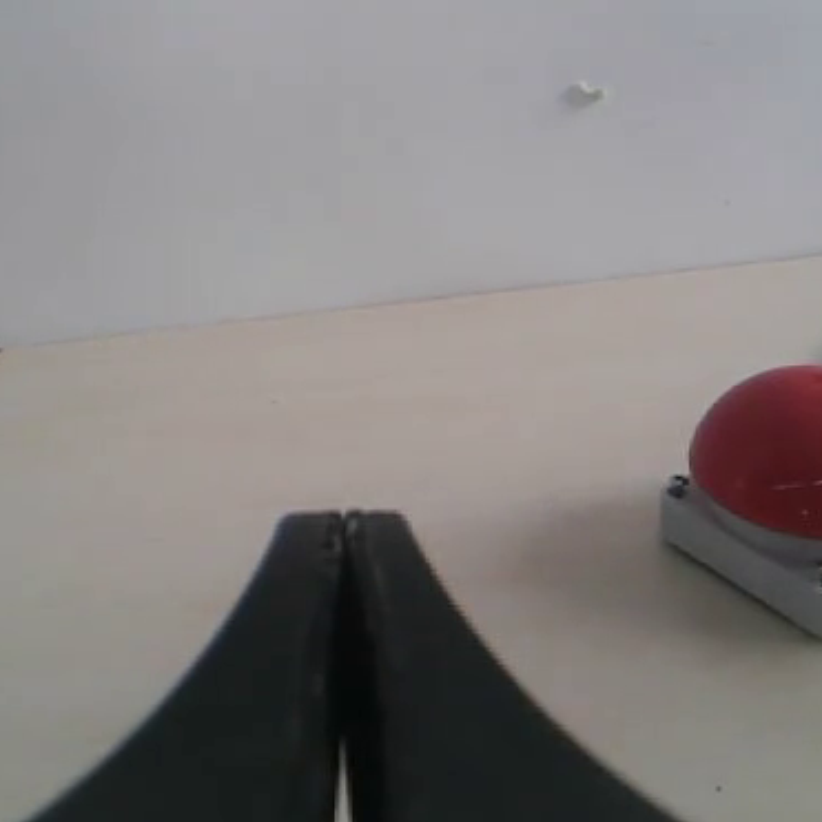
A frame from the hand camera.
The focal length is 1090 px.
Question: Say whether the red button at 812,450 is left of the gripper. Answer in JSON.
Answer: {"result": false}

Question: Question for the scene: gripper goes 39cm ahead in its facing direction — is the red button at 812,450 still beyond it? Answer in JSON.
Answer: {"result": false}

